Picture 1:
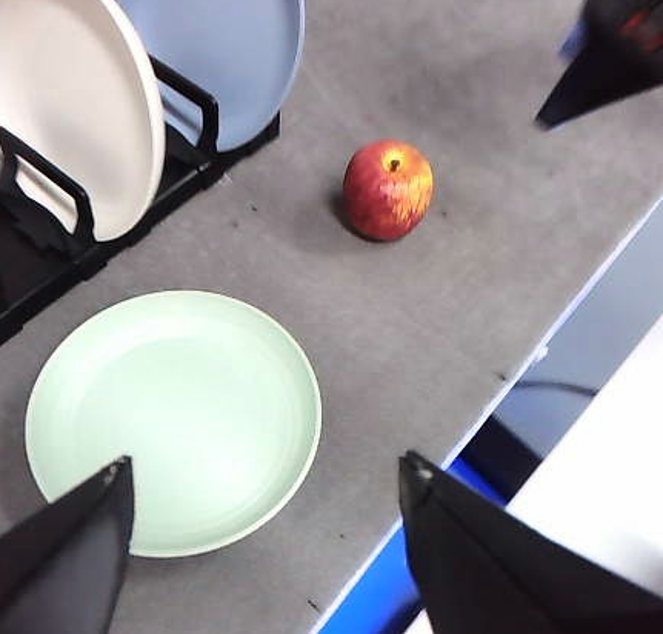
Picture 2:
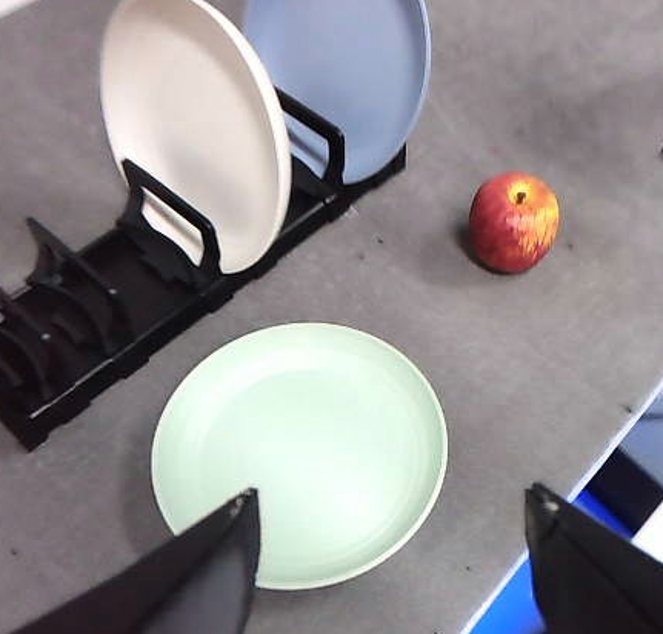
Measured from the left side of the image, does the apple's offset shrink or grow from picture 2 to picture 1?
shrink

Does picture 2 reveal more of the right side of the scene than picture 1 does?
no

